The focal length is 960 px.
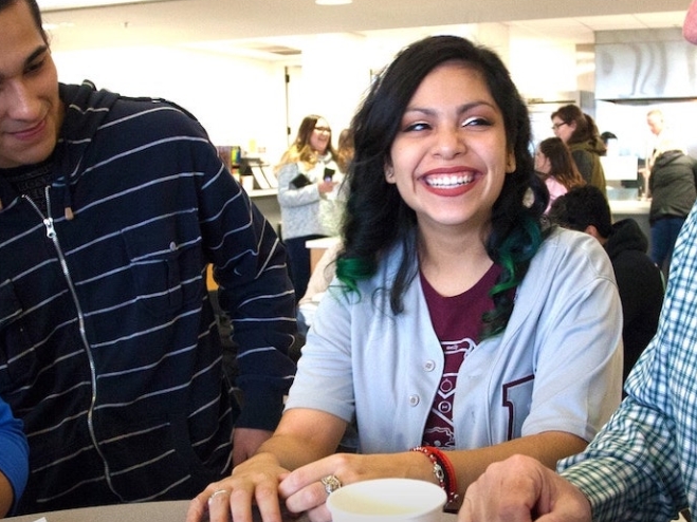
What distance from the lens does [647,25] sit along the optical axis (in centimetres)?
617

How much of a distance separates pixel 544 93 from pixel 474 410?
5.35 metres

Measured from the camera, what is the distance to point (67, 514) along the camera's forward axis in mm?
1258

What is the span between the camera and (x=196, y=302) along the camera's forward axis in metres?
2.17

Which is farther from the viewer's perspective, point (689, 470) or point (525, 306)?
point (525, 306)

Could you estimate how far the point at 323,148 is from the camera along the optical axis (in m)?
7.90

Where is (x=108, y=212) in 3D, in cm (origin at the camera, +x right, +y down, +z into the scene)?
(-54, -11, 210)

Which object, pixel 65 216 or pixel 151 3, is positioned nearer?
pixel 65 216

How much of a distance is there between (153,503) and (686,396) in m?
0.80

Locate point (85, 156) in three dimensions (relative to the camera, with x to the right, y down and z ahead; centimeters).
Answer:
(-60, -24, 213)

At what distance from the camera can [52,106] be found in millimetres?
2056

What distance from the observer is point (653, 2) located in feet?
18.6

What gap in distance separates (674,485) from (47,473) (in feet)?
4.13

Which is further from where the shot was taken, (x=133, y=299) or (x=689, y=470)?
(x=133, y=299)

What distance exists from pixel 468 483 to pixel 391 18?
4.77m

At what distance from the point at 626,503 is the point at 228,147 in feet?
28.1

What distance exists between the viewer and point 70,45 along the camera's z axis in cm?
695

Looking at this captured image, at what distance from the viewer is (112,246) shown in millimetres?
2086

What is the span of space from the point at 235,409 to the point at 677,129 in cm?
589

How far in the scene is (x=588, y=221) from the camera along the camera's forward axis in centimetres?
418

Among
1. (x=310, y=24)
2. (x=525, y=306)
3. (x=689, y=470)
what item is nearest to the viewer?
(x=689, y=470)

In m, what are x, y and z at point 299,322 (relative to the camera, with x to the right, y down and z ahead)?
(-0.22, 0.27, 4.14)

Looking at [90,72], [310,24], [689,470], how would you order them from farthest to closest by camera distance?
[90,72] → [310,24] → [689,470]
